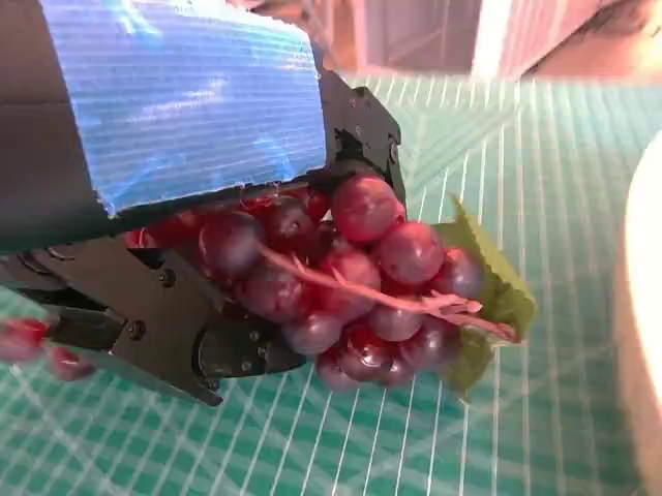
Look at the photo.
Operator: Estimate the distance between the camera and the surface at (394, 96). Answer in mm.
Robot: 316
Operator: How far is the surface at (613, 222) from where the picture was taken? Answer in mm.
Robot: 199
Operator: From this vantage point, how far off is the blue tape @ (187, 98)? Answer in mm.
Robot: 60
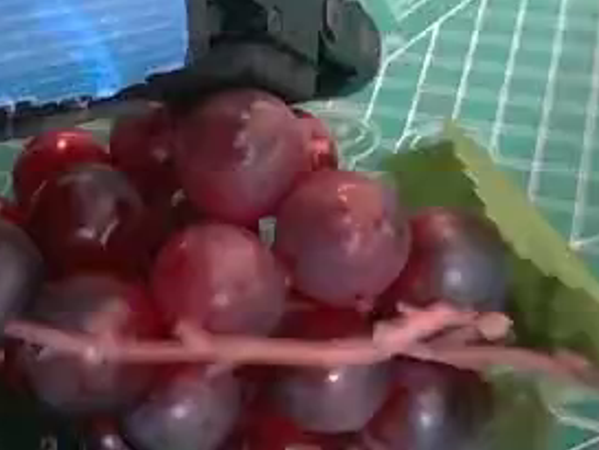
Operator: Estimate the distance between the camera and the surface at (14, 334). Answer in mm.
Robot: 108
Operator: How far is the green leaf @ (527, 290) from where the picture was taken? Answer in mm.
Robot: 126
Operator: From this vantage point, how far off is the surface at (363, 132)? Answer in mm.
Robot: 206
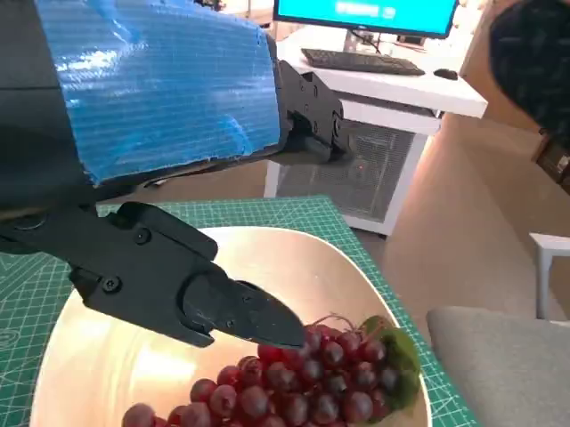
Operator: Estimate the distance between the camera and the grapes @ (303, 378). Answer in mm.
Robot: 220
Operator: How far is the surface at (126, 394) from where the picture was taken? Answer in mm.
Robot: 239
Operator: From this vantage point, how far off is the surface at (265, 231)? Answer in mm.
Robot: 329
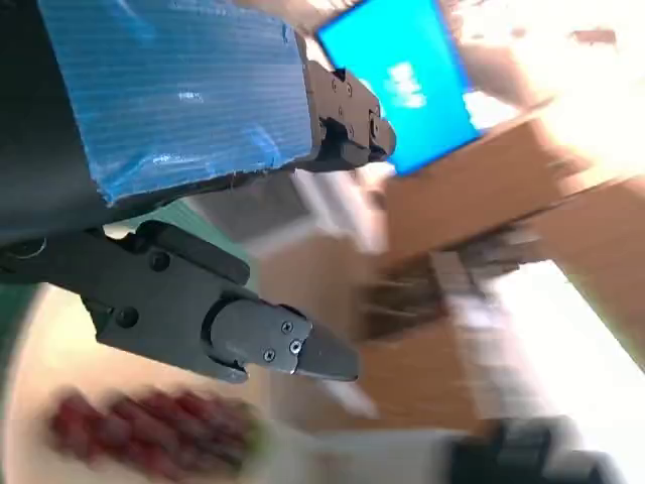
Operator: Estimate the distance between the camera and the surface at (509, 179). Answer in mm.
Robot: 3239
Operator: How far is the blurred grapes @ (152, 435) from where the picture was taken? Answer in mm.
Robot: 287
Operator: From this vantage point, how far off is the surface at (412, 231)? Answer in mm.
Robot: 3558
